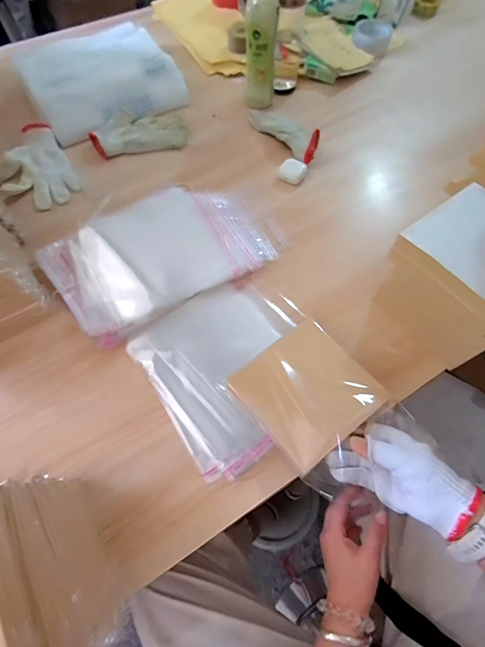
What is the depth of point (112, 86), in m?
0.720
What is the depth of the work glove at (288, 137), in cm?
69.0
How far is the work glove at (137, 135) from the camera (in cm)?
70.1
